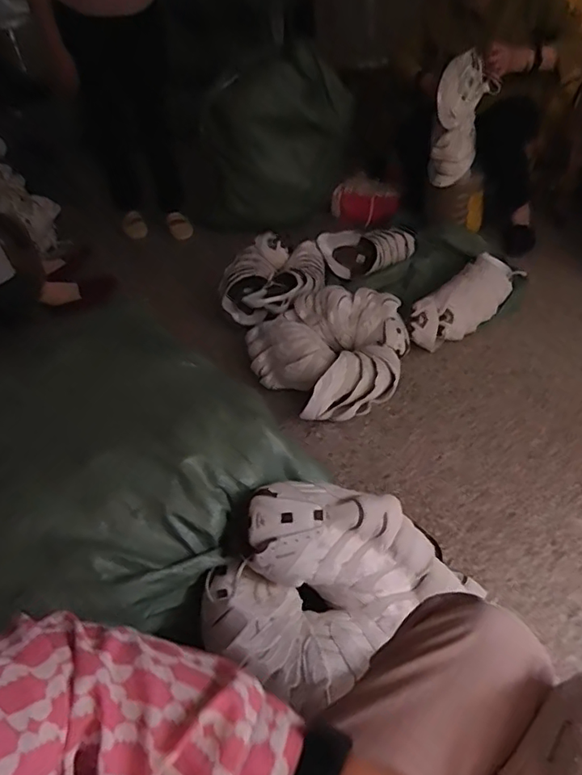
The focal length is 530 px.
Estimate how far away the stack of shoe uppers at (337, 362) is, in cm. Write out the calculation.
Edges: (245, 343), (410, 343)
Physical span ≈ 41.5 cm
Span in pixels = 410 - 245 = 165 px
Depth = focal length × physical span / span in pixels = 530 × 41.5 / 165 = 133.3 cm
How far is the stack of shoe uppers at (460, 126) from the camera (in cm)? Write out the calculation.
Edges: (474, 48), (438, 188)
Physical span ≈ 44.2 cm
Span in pixels = √((474 - 438)² + (188 - 48)²) = 145 px
Depth = focal length × physical span / span in pixels = 530 × 44.2 / 145 = 161.6 cm
